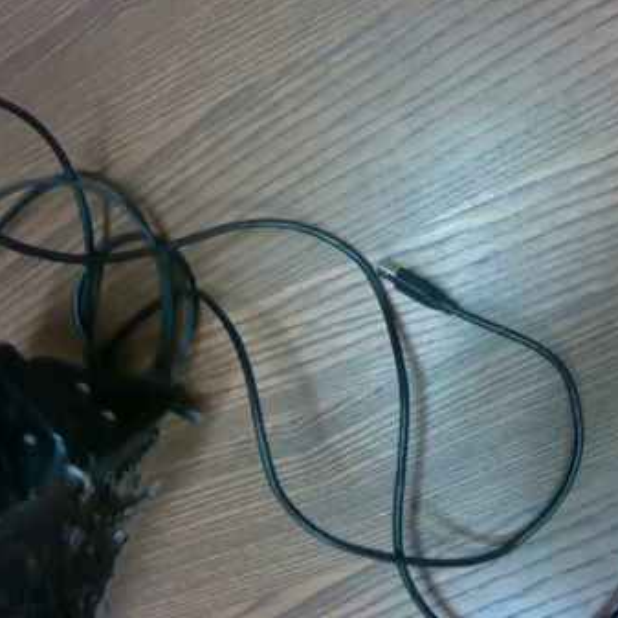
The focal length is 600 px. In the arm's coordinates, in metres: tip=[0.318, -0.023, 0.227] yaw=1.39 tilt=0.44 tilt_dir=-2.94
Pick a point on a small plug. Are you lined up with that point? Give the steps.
Small plug: pixel (408, 281)
Going straight down, the gripper lands at: (476, 339)
Gap right in the picture ~ -0.037 m
Gap up in the picture ~ 0.032 m
Picture right, in the arm's axes = (cos(yaw), sin(yaw)) = (cos(1.39), sin(1.39)) = (0.180, 0.984)
Picture up, in the arm's axes = (-sin(yaw), cos(yaw)) = (-0.984, 0.180)
Move = gap right * picture right + gap up * picture up = -0.037 * (0.180, 0.984) + 0.032 * (-0.984, 0.180) = (-0.038, -0.031) m
Target = tip + move = (0.318, -0.023) + (-0.038, -0.031) = (0.280, -0.054) m
Length of the move = sqrt((-0.038)**2 + (-0.031)**2) = 0.049 m
Lined up (within 0.02 m)? 0.049 >= 0.02, so no
